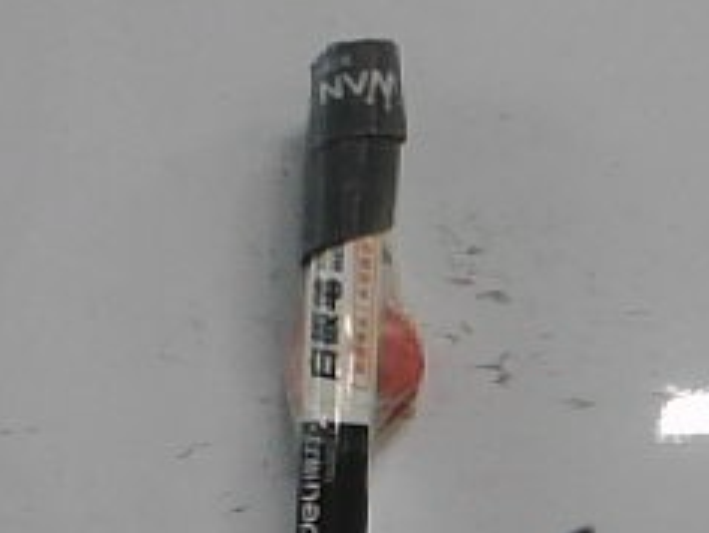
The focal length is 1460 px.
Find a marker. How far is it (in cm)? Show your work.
Pixel: (354, 136)
Endpoints: (296, 371), (376, 378)
Apparent size = √((376 - 296)² + (378 - 371)²) = 80 px
Physical size ≈ 1.7 cm
Distance from the camera = focal length × physical size / apparent size = 1460 × 1.7 / 80 = 31.0 cm
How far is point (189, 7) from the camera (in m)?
0.336
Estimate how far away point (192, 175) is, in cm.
33.2
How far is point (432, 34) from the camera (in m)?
0.334
